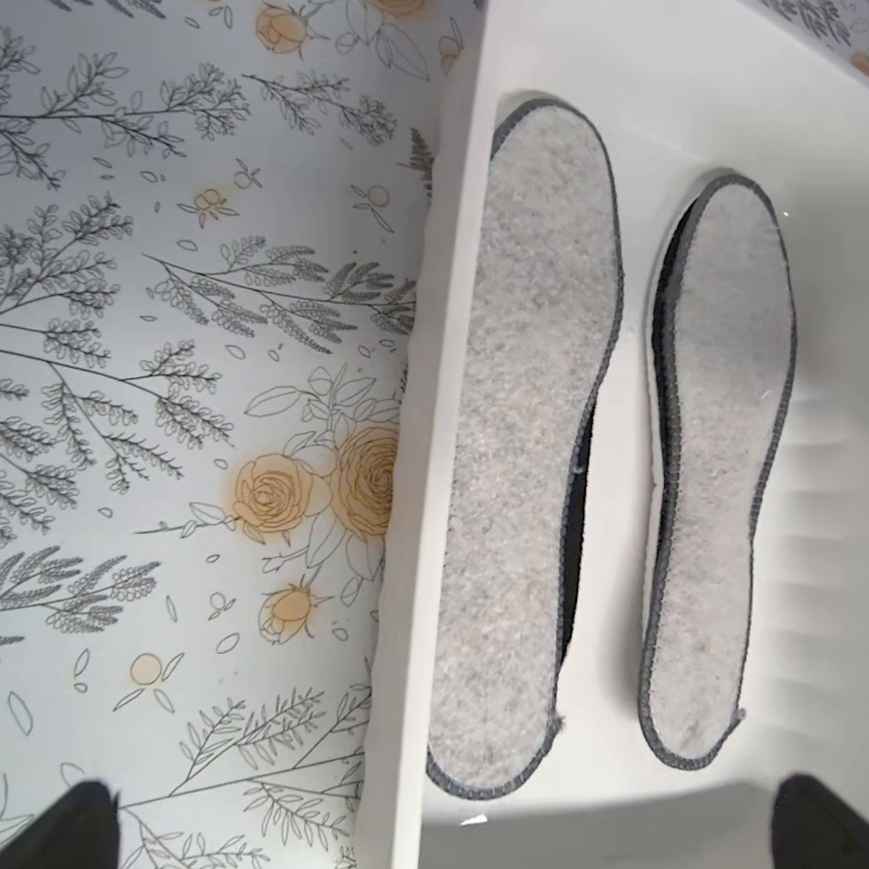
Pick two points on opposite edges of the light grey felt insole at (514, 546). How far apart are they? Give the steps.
True size ≈ 25.6 cm
Edges: (483, 796), (570, 109)
Size in pixels = √((570 − 483)² + (796 − 109)²) = 692 px
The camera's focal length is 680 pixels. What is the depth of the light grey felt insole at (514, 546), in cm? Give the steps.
Distance = focal length × true size / size in pixels = 680 × 25.6 / 692 = 25.2 cm
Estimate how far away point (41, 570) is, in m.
0.205
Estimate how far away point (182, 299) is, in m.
0.228
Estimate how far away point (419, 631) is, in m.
0.181
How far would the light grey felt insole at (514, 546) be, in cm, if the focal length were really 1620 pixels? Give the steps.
Distance = focal length × true size / size in pixels = 1620 × 25.6 / 692 = 59.9 cm
